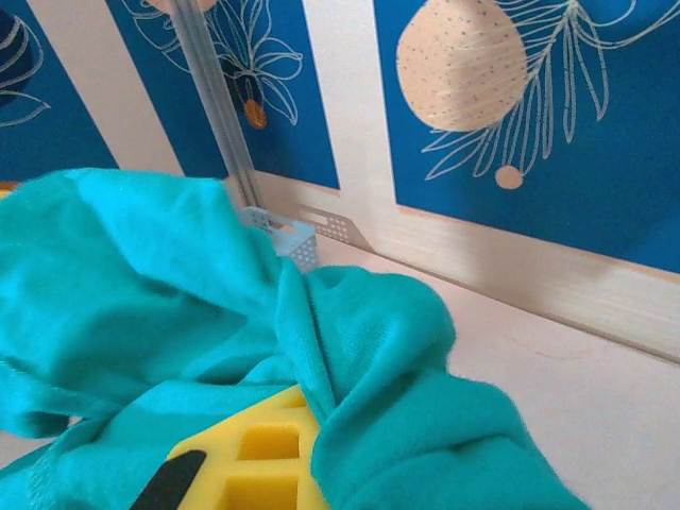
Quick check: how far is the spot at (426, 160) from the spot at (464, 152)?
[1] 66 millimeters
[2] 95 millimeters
1
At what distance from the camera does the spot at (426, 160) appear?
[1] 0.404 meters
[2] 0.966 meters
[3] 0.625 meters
3
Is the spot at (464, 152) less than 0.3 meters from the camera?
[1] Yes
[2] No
2
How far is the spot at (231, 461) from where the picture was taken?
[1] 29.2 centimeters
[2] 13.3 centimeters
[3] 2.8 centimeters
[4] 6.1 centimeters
4
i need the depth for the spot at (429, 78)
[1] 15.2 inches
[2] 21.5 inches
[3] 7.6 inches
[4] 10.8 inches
2
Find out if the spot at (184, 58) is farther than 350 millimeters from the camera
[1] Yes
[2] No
1
